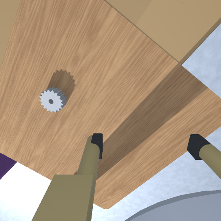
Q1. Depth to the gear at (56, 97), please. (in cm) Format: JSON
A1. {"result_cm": 27.2}

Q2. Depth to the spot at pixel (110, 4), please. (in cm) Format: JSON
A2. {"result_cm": 21.5}

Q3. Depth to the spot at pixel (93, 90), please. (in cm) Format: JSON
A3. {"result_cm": 27.8}

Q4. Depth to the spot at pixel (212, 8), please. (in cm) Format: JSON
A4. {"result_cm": 20.3}

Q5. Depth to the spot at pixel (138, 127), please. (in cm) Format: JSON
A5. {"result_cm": 30.1}

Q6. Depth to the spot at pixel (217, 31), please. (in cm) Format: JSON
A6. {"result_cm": 85.2}

